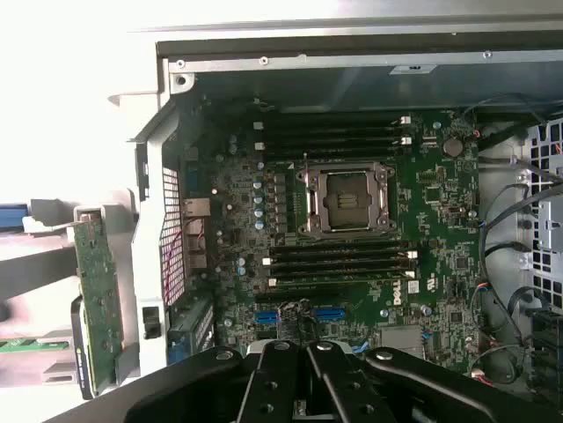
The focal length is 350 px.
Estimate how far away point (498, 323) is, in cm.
38.0
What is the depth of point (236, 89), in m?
0.262
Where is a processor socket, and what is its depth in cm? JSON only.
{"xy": [347, 204], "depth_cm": 35.8}
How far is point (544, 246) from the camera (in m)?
0.315
